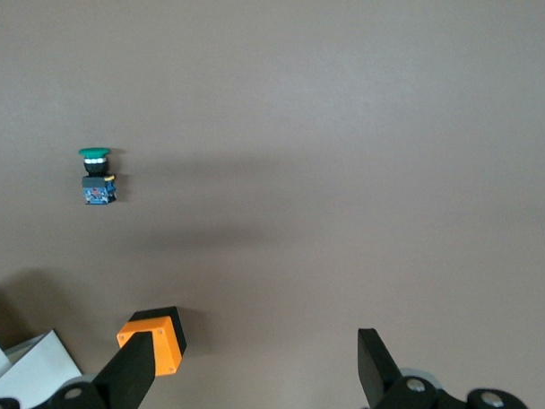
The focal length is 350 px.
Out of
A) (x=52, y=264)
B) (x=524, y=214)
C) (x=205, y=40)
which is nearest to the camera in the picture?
(x=205, y=40)

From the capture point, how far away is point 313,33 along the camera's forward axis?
460 millimetres

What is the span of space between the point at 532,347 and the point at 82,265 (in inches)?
29.10

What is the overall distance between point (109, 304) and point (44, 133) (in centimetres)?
27.8

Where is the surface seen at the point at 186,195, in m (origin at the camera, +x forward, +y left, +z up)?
(0.515, 0.126, 0.012)

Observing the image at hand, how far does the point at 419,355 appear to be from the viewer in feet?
1.850

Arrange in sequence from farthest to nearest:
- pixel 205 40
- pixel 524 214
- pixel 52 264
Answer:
pixel 52 264 > pixel 524 214 > pixel 205 40

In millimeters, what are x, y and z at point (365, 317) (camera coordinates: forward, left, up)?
(551, -149, -181)

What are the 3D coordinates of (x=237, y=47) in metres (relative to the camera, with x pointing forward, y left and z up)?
(0.467, 0.046, 0.211)

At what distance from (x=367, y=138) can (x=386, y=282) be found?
22.6 centimetres

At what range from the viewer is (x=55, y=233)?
53.5 cm

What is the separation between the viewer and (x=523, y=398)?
0.577 metres

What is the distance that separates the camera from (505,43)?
45.3 centimetres

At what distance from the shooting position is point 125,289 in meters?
0.552

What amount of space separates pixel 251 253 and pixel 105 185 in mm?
231

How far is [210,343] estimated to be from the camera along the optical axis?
570mm

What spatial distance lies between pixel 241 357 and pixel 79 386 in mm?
506

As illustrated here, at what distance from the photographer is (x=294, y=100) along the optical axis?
0.480 metres

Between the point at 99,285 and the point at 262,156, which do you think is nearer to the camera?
the point at 262,156

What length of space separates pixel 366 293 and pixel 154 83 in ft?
1.444

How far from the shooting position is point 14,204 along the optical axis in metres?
0.526

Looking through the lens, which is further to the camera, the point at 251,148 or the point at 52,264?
the point at 52,264

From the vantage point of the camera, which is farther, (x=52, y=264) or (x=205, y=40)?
(x=52, y=264)
